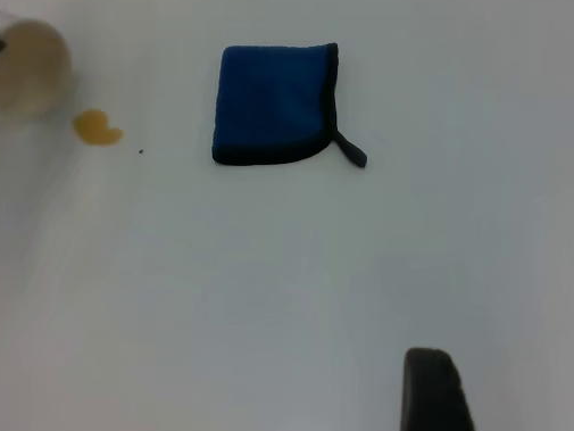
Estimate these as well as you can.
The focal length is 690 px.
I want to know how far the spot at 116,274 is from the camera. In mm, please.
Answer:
Its depth is about 542 millimeters.
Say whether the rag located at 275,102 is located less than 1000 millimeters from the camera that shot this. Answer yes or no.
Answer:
Yes
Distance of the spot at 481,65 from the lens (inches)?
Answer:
Maybe 24.5 inches.
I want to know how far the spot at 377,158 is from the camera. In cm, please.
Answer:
Close to 58.0 centimeters.
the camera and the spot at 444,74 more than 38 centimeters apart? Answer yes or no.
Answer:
Yes
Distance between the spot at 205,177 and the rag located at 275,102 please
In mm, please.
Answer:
roughly 91 millimeters
